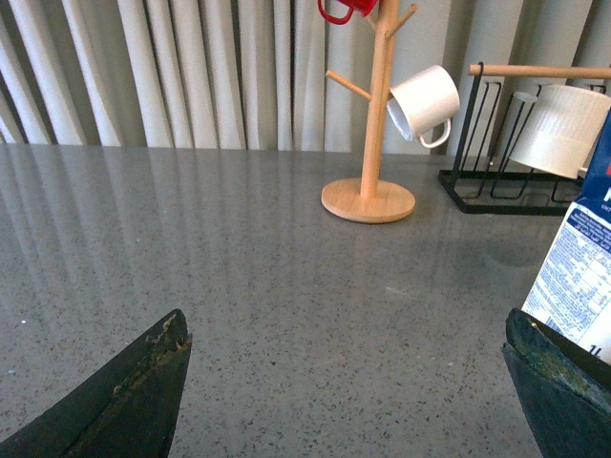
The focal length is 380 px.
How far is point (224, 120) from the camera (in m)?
0.71
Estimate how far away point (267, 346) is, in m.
0.29
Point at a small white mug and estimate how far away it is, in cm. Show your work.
Location: (425, 100)
Edges: (396, 126), (457, 93)
Size in pixels = √((457 - 396)² + (126 - 93)²) = 69 px
Actual size ≈ 8.5 cm
Distance = focal length × actual size / size in pixels = 380 × 8.5 / 69 = 46.8 cm
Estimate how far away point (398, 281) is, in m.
0.37
